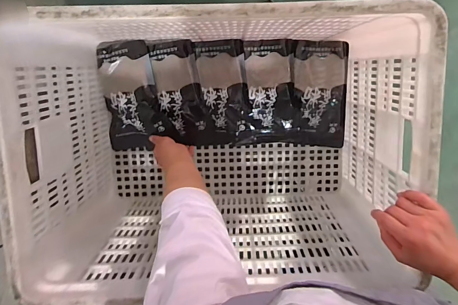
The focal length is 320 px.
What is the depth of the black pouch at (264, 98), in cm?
75.2
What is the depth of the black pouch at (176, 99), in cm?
73.7
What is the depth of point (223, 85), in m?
0.72
